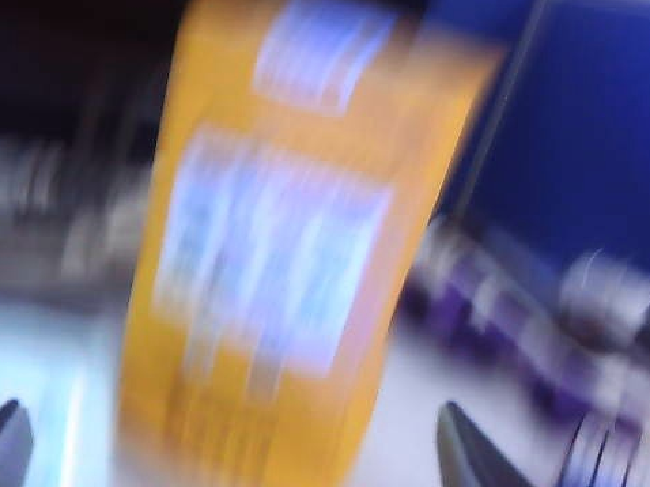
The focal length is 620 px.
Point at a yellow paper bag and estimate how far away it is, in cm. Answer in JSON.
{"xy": [293, 229], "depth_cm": 33.4}
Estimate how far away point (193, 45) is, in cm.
33.2
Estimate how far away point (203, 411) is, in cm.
39.2
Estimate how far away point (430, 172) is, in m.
0.316
